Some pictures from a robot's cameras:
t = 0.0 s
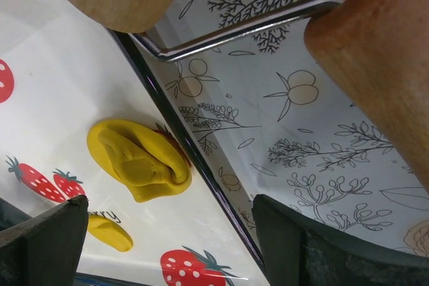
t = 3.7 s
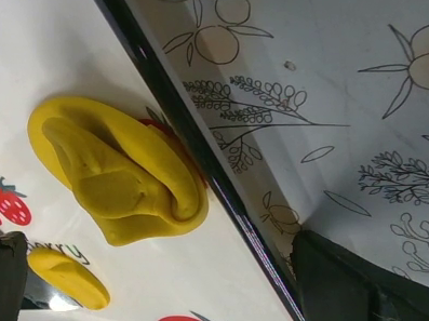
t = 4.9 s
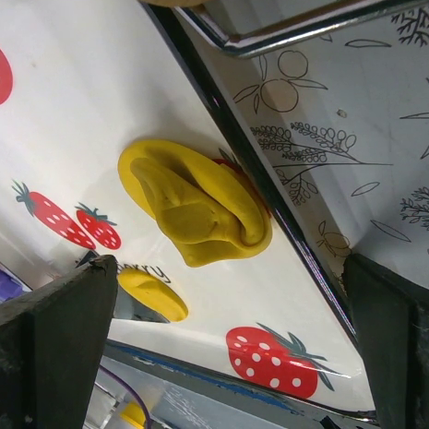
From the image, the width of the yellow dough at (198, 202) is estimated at 0.032 m.
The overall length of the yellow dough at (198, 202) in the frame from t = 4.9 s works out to 0.055 m.
